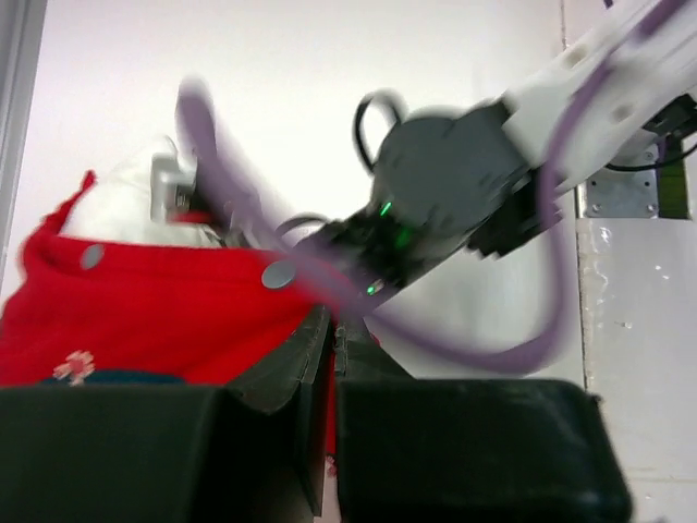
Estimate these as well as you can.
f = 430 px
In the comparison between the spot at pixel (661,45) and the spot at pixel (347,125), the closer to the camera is the spot at pixel (661,45).
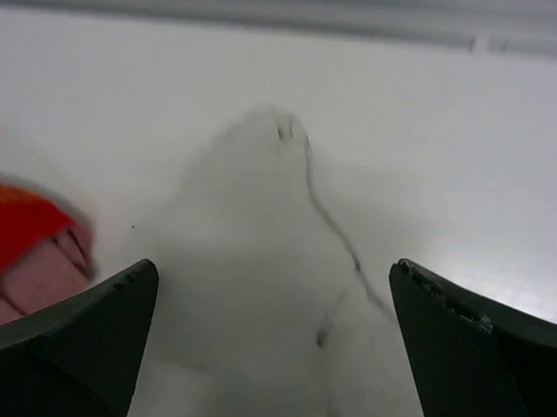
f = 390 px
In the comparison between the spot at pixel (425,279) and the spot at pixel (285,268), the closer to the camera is the spot at pixel (425,279).
